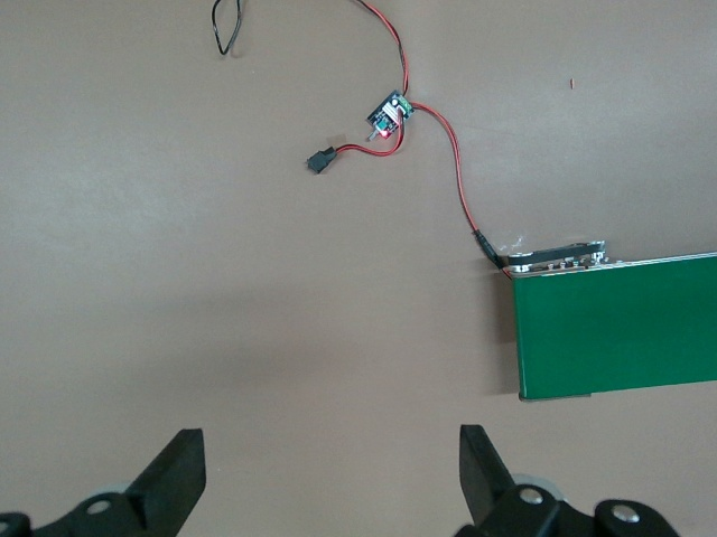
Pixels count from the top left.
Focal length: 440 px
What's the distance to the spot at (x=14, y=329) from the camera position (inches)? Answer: ~23.7 inches
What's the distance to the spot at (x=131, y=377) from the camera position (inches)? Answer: ~23.9 inches
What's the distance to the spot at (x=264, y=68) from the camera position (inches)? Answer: ~21.2 inches
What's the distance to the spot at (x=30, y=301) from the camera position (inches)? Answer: ~23.5 inches
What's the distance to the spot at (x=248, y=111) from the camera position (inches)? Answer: ~21.6 inches
